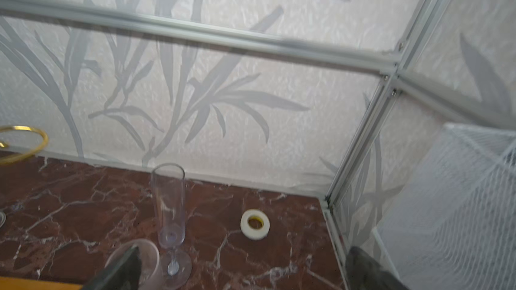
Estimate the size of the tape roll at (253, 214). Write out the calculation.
True size ≈ 7.2 cm
Opposite edges: (255, 209), (255, 239)
Size in the image = 239 − 209 = 30 px
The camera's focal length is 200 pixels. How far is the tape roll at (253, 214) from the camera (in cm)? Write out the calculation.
Distance from the camera = focal length × true size / size in the image = 200 × 7.2 / 30 = 48.0 cm
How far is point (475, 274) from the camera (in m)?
0.240
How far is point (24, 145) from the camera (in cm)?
64.5
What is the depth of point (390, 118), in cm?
47.0
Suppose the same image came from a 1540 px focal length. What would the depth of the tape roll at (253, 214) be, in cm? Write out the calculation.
Distance from the camera = focal length × true size / size in the image = 1540 × 7.2 / 30 = 369.6 cm
